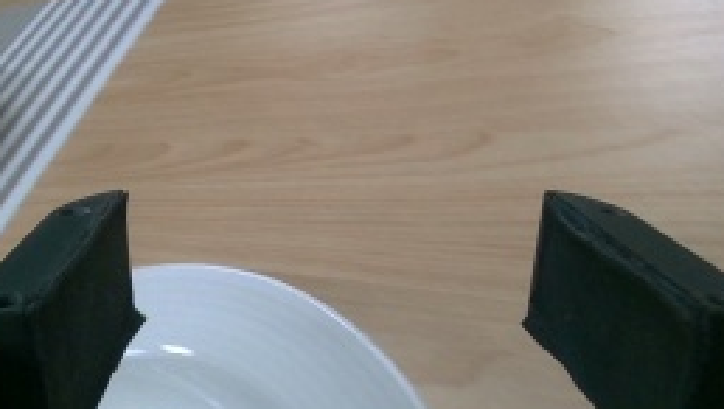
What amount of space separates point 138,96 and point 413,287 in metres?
0.23

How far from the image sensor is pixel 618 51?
271 millimetres

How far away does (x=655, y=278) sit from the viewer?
3.05 inches

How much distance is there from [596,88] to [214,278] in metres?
0.17

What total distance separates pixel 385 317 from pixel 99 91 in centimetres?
26.9

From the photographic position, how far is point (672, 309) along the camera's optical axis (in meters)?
0.07

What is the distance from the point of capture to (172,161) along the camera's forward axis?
12.21 inches

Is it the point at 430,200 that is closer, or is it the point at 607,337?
the point at 607,337

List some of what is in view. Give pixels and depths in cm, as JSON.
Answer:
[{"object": "mat", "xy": [9, 141], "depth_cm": 37.4}]

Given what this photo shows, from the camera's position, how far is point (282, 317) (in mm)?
174

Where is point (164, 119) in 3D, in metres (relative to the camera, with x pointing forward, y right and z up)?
(0.338, -0.114, 0.049)

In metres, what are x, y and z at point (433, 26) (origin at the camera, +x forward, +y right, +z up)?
(0.320, 0.036, 0.092)

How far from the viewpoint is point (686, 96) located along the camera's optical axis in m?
0.25

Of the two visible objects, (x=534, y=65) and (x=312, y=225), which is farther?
(x=534, y=65)

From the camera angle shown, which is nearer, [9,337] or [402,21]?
[9,337]

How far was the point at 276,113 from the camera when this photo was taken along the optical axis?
0.31m

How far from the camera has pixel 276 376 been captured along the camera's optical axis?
0.550 feet

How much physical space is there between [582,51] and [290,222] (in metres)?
0.15
